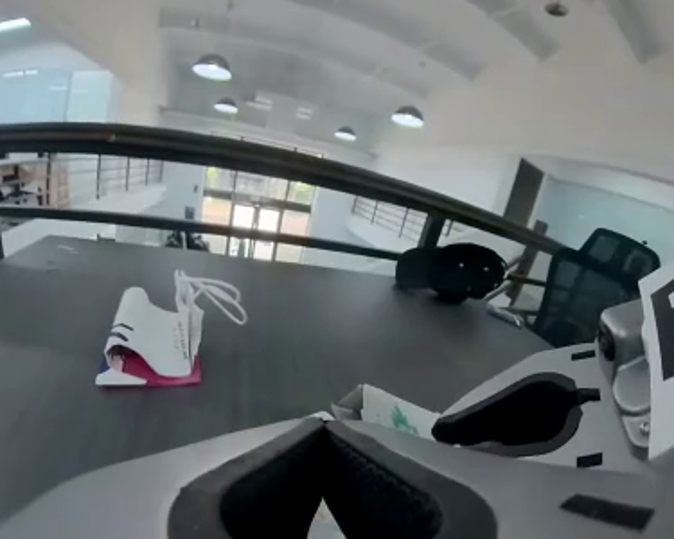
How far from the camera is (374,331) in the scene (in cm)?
44.6

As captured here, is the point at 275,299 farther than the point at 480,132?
No

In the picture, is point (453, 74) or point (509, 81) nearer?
point (509, 81)

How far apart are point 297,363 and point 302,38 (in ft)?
17.725

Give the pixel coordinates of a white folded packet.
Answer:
(157, 335)

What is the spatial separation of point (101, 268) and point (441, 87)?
5.957m

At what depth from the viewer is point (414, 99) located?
17.323 feet

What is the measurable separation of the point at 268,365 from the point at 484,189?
4.821 metres

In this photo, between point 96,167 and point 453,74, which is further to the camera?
point 453,74

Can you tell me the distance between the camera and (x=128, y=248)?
1.628ft

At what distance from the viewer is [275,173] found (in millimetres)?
675

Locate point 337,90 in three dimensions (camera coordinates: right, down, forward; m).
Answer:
(0.043, -3.991, 5.476)

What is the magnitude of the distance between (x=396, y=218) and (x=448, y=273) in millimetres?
5447

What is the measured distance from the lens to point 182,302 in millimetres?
251

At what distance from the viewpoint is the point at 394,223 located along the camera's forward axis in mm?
6028

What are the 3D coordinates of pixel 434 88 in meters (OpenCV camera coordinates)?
(1.926, -3.539, 4.682)

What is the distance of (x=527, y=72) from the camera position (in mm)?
3171

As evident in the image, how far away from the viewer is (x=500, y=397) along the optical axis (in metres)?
0.140
